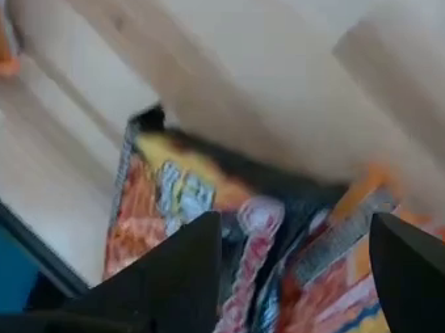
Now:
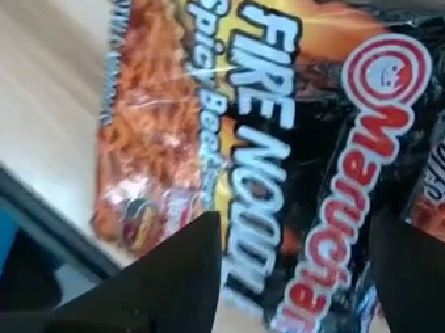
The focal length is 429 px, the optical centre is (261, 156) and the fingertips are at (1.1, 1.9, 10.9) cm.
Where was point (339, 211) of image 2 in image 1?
[240, 291]
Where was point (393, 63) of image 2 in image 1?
[263, 212]
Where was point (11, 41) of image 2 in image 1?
[56, 165]
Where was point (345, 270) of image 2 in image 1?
[247, 326]
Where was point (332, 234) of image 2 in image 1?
[237, 304]
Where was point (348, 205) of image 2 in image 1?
[243, 288]
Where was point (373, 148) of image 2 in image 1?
[254, 258]
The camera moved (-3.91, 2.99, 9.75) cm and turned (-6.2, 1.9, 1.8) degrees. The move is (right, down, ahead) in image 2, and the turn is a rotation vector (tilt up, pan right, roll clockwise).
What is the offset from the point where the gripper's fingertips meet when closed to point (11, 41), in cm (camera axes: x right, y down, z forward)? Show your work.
Same point in image 1: (56, 165)
Lens distortion: small
Without the rotation = (56, 165) rotated by (6.2, -1.9, -1.8) degrees = (37, 125)
Shift in y = 125 - 41 = 84 px
Pixels from centre = 125 - 156 = -31 px
Depth = (focal length * move down - pixels from centre * move ahead) / shift = (429 * 2.99 - (-31) * 9.75) / 84 = (1282.71 - (-302.25)) / 84 = 1584.96 / 84 = 18.9 cm
Right of the camera ~ -11.2 cm
Down from the camera ~ -5.1 cm
Offset = (right, down, depth) - fingertips = (-11.2, -5.1, 18.9) - (1.1, 1.9, 10.9) = (-12.3, -7.0, 8.0) cm
Is that point where the fingertips would close? no
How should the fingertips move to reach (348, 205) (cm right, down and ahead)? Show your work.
Same point in image 1: (243, 288)
Lens distortion: small
Without the rotation = (243, 288) rotated by (6.2, -1.9, -1.8) degrees = (233, 240)
Shift in x = 233 - 348 = -115 px
Pixels from centre = 233 - 261 = -28 px
Depth = (focal length * move right - pixels from centre * move ahead) / shift = (429 * (-3.91) - (-28) * 9.75) / (-115) = (-1677.39 - (-273)) / (-115) = -1404.39 / (-115) = 12.2 cm
Right of the camera = (x - centre x) * depth / focal length = (348 - 261) * 12.2 / 429 = 2.5 cm
Down from the camera = (y - centre y) * depth / focal length = (205 - 156) * 12.2 / 429 = 1.4 cm
Offset = (right, down, depth) - fingertips = (2.5, 1.4, 12.2) - (1.1, 1.9, 10.9) = (1.4, -0.5, 1.3) cm
Is that point where the fingertips would close? maybe
